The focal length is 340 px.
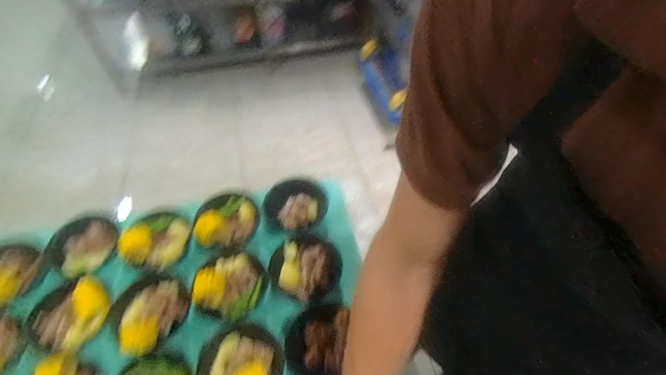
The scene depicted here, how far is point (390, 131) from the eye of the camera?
6.526ft

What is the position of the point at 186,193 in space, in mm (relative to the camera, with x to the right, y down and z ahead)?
(-776, 31, 1812)

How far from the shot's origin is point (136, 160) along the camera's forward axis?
1.730 metres

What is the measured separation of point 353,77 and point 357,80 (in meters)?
0.027

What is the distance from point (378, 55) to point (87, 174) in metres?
1.912

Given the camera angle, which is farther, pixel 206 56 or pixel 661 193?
pixel 206 56

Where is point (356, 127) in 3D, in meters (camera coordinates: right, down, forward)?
(0.139, -0.357, 2.028)

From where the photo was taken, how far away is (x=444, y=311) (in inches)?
17.77

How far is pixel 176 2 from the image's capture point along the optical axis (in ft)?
5.970

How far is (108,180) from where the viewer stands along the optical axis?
2158 mm

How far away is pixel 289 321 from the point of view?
608 mm

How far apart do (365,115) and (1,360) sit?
1794 millimetres

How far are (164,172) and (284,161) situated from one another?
61.1cm

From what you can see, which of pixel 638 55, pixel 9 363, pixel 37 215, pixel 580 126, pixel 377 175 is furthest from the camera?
pixel 37 215

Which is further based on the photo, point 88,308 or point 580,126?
point 88,308

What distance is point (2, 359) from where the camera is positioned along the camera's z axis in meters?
0.578

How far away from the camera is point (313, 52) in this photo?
2.340 meters

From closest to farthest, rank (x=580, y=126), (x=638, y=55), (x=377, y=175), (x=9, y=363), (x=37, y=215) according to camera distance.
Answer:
(x=638, y=55), (x=580, y=126), (x=9, y=363), (x=377, y=175), (x=37, y=215)

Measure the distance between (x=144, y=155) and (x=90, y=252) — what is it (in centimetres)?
123.5

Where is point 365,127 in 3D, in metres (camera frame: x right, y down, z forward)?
(0.192, -0.358, 2.036)

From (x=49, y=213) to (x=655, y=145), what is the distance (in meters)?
2.510

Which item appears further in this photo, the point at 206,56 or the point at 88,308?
the point at 206,56

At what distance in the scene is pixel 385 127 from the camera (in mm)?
2016
